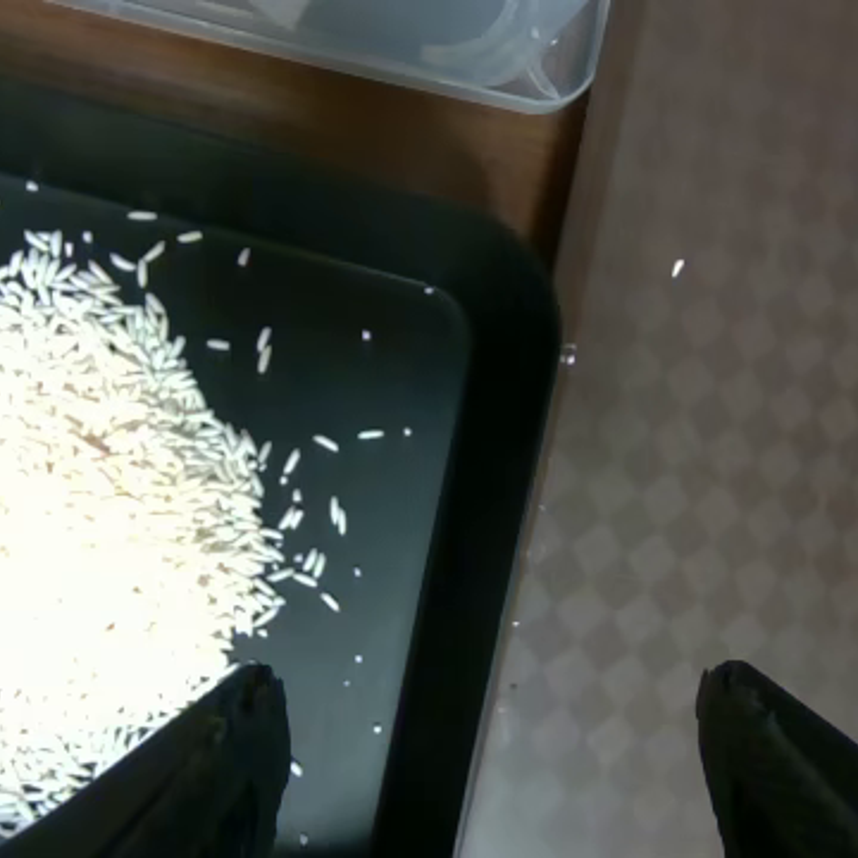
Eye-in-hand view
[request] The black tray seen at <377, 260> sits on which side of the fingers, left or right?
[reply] left
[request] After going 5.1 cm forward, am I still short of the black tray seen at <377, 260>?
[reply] yes
